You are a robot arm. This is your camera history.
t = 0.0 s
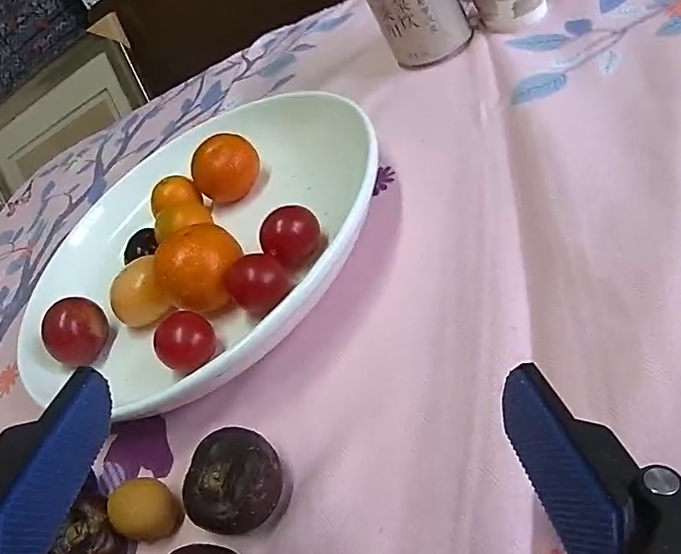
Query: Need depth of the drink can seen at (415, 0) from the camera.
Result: 0.326 m.
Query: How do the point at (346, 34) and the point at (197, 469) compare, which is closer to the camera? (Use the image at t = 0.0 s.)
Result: The point at (197, 469).
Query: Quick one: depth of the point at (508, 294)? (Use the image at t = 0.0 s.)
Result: 0.204 m.
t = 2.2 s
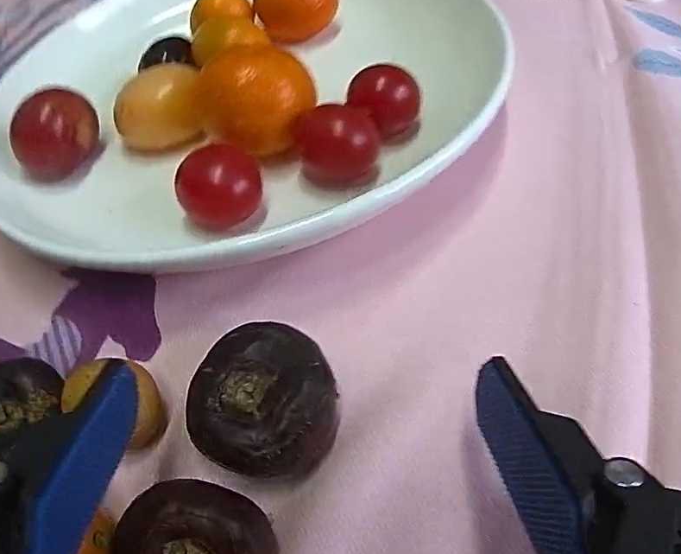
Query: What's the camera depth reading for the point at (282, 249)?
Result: 0.154 m.
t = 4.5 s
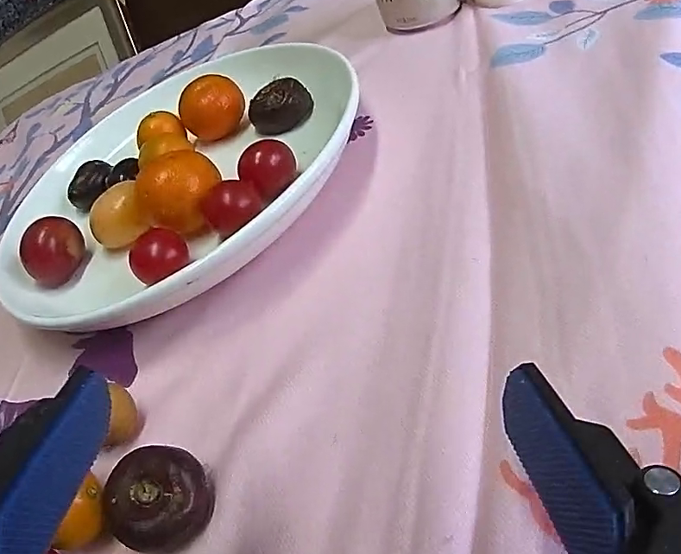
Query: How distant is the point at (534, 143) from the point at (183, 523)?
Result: 0.213 m.
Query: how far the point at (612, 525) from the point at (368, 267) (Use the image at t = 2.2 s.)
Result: 0.124 m.
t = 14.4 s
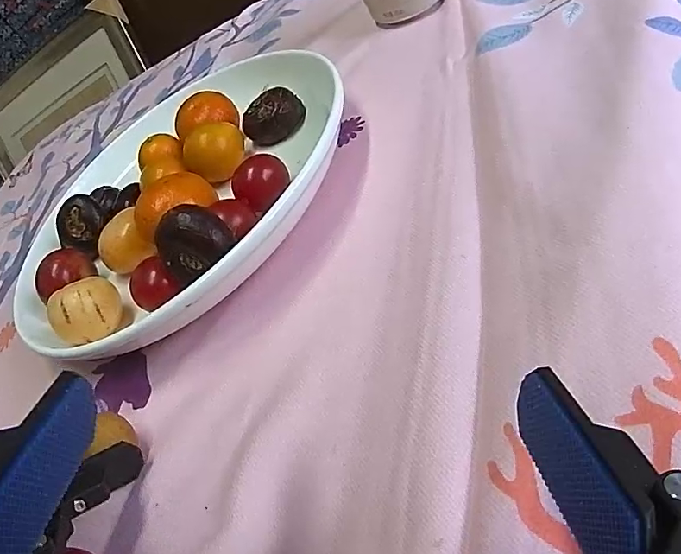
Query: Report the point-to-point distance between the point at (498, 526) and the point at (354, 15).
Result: 0.411 m.
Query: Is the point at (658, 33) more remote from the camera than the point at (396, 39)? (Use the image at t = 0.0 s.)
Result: No.
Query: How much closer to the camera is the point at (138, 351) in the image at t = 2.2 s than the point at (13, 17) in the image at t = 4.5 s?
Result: 1.020 m.
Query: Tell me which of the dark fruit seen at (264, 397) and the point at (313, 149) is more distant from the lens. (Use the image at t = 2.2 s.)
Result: The point at (313, 149).
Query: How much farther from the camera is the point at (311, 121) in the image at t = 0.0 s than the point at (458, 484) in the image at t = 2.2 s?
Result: 0.197 m.
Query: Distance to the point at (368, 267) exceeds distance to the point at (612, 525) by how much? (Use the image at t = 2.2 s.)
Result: 0.113 m.
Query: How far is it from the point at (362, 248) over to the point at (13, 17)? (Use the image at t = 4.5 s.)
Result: 1.520 m.
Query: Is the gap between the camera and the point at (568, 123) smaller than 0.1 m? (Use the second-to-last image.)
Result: No.
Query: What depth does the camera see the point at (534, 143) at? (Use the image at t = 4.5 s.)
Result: 0.230 m.
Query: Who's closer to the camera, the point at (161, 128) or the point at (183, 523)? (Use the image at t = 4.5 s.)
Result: The point at (183, 523).
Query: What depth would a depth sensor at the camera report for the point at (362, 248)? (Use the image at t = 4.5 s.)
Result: 0.236 m.
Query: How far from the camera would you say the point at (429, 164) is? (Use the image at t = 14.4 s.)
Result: 0.250 m.
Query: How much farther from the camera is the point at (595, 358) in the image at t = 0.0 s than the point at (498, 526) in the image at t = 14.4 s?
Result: 0.030 m.
